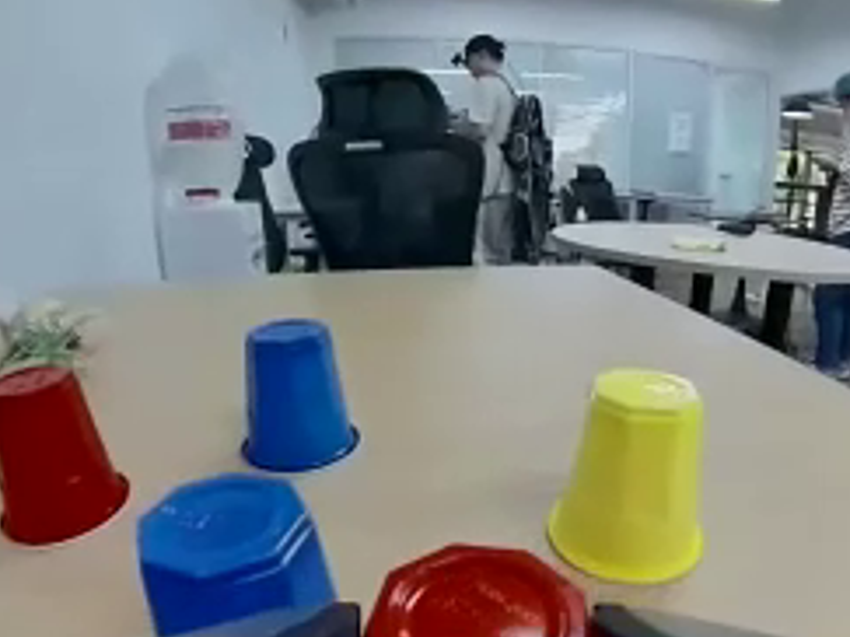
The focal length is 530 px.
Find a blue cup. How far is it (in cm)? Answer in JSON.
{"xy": [299, 411], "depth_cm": 28.6}
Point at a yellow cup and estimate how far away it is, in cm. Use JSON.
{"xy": [624, 523], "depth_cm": 20.6}
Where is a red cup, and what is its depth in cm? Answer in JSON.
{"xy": [64, 488], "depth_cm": 21.9}
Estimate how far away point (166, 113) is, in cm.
142.3
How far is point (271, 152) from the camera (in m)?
2.30
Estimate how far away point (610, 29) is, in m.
4.83
